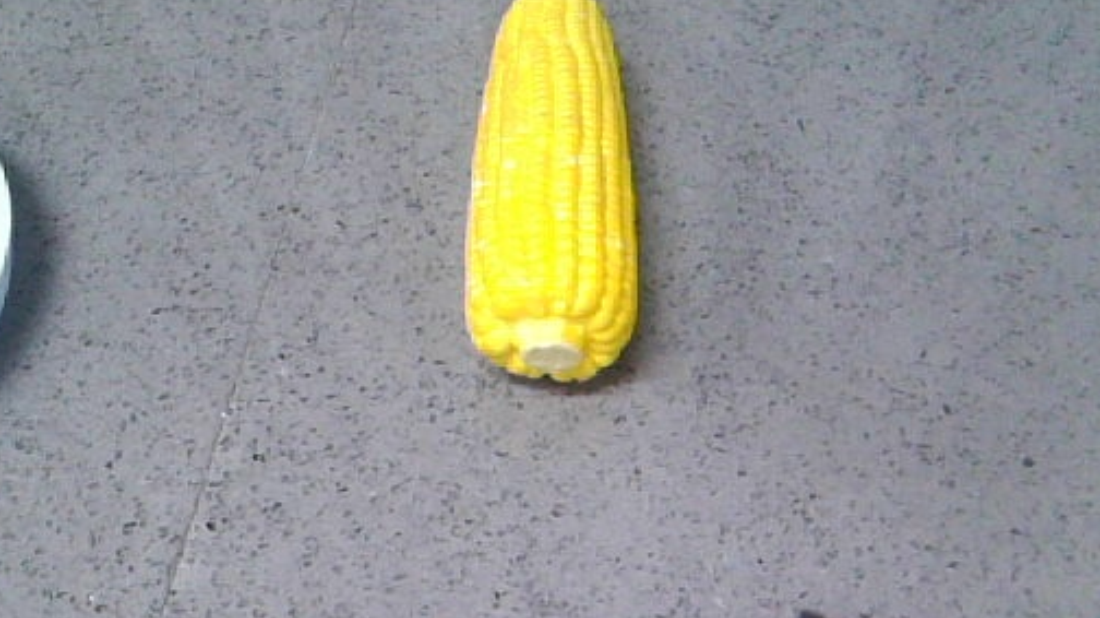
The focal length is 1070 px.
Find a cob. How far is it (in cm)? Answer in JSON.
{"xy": [553, 236], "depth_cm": 30.4}
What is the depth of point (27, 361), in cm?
33.4
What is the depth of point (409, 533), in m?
0.30
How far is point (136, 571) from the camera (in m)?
0.29
